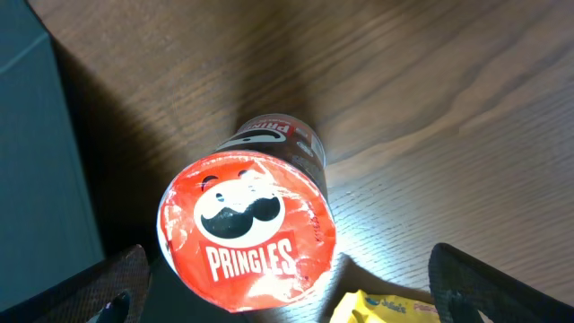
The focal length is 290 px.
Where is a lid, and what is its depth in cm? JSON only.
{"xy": [246, 225], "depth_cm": 10.9}
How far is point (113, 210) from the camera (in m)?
0.23
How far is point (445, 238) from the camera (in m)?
0.21
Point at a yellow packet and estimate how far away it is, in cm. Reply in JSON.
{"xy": [361, 308], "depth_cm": 21.1}
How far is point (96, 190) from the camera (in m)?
0.23
